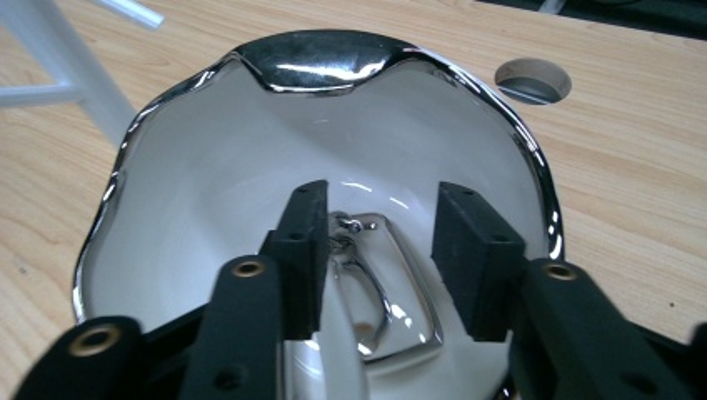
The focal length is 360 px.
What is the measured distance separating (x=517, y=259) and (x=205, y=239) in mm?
122

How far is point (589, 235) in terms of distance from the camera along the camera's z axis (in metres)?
0.183

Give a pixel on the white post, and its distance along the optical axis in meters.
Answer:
(75, 67), 0.150 meters

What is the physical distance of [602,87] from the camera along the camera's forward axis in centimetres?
23.8

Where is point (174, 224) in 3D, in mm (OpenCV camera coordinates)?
(-68, 9, 137)

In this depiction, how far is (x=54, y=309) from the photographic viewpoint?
0.628 feet

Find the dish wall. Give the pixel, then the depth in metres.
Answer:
(209,184), 0.145 metres

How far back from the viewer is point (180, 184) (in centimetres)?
13.5

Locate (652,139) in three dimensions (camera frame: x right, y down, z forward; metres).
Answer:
(0.177, -0.036, 0.212)

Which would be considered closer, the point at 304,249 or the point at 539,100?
the point at 304,249

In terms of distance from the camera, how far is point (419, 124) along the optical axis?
0.125m

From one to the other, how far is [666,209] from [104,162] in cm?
34.1

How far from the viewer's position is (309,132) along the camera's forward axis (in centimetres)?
14.8

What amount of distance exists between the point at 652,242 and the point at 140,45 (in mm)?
404

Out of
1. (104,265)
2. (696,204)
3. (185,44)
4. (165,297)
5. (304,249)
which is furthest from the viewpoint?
(185,44)

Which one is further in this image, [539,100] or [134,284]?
[539,100]

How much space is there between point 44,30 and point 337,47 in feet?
0.406

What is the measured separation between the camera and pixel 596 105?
230 mm

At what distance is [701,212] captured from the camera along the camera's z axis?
184mm
